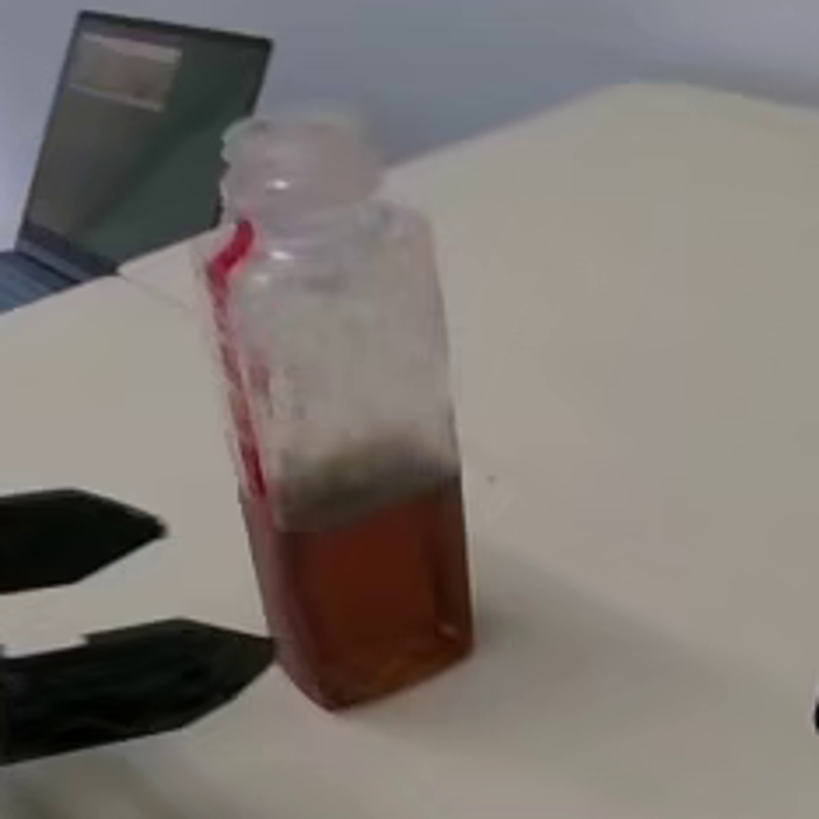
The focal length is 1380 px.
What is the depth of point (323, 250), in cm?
32.6
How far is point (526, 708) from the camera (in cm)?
36.7
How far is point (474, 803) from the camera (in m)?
0.339
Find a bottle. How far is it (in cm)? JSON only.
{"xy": [320, 271], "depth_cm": 32.7}
